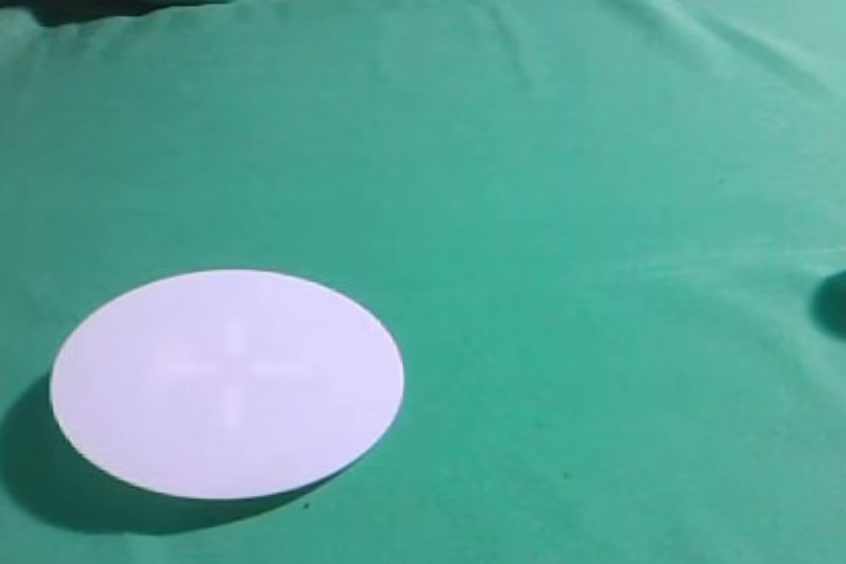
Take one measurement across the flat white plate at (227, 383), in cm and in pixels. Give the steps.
Actual size ≈ 11.8 cm
Edge pixels: (50, 385), (403, 385)
Size in pixels = 403 - 50 = 353 px
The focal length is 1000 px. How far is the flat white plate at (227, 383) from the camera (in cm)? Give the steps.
Distance = focal length * actual size / size in pixels = 1000 * 11.8 / 353 = 33.4 cm
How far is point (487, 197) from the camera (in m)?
0.448
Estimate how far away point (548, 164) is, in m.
0.468
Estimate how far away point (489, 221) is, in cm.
43.2
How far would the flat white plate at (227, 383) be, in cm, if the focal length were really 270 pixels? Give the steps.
Distance = focal length * actual size / size in pixels = 270 * 11.8 / 353 = 9.0 cm
